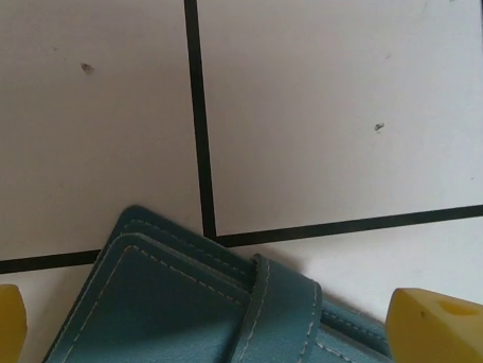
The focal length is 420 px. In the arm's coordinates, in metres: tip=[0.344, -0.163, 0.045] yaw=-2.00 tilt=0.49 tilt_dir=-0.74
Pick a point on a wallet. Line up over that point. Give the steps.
Wallet: pixel (179, 322)
Spot straight below the gripper: (194, 282)
Gap right in the image ≈ -0.004 m
Gap up in the image ≈ -0.010 m
Image right, in the arm's axes = (cos(yaw), sin(yaw)) = (cos(-2.00), sin(-2.00)) = (-0.416, -0.909)
Image up, in the arm's axes = (-sin(yaw), cos(yaw)) = (0.909, -0.416)
Move = gap right * image right + gap up * image up = -0.004 * (-0.416, -0.909) + (-0.010) * (0.909, -0.416) = (-0.007, 0.008) m
New position = tip + move = (0.344, -0.163) + (-0.007, 0.008) = (0.337, -0.155) m
Distance to move = sqrt((-0.007)^2 + 0.008^2) = 0.011 m
Lined up to begin with (within 0.02 m)? 0.011 < 0.02, so yes
